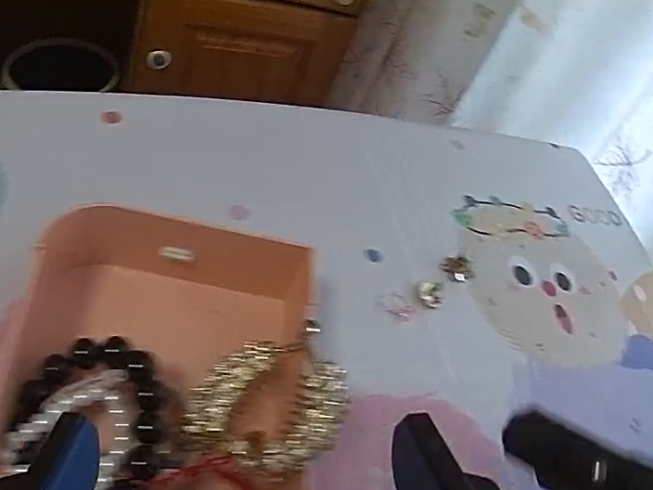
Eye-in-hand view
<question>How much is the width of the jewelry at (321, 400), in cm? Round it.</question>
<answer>7</answer>
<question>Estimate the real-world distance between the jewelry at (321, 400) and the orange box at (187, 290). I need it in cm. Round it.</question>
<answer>11</answer>
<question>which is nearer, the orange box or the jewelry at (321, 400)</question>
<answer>jewelry</answer>
